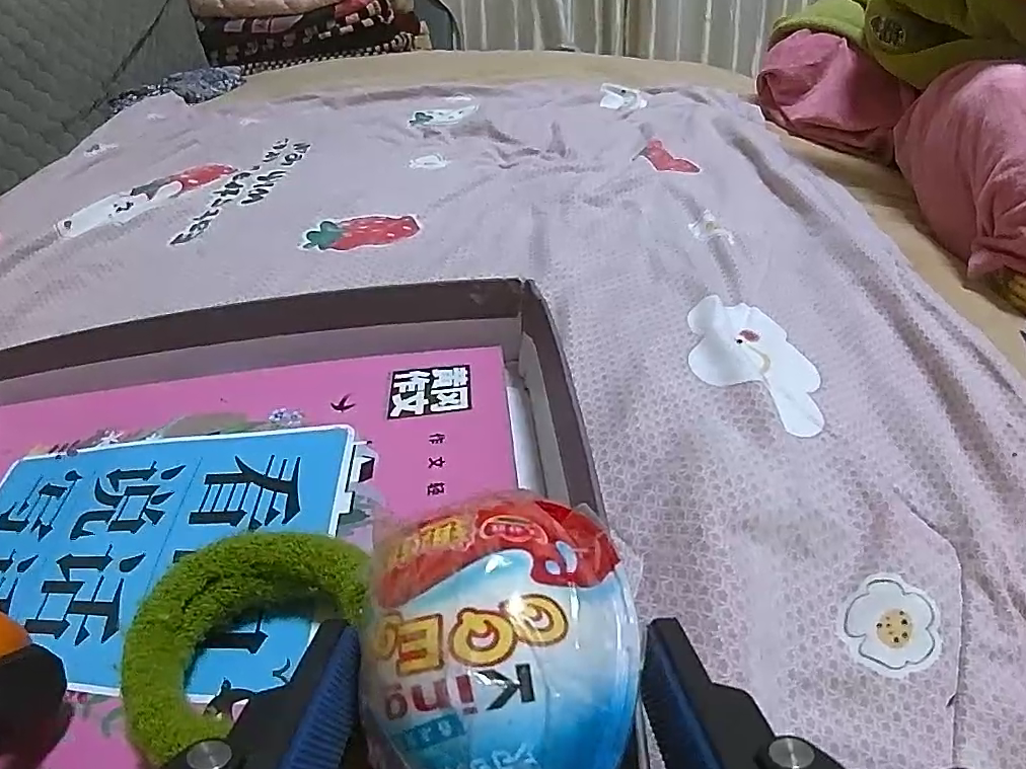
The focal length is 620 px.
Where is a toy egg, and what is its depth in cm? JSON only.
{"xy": [502, 639], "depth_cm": 9.2}
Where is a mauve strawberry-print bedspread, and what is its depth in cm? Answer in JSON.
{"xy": [852, 502], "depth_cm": 19.7}
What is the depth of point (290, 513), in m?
0.19
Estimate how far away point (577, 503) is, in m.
0.17
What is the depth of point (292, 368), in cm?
25.7
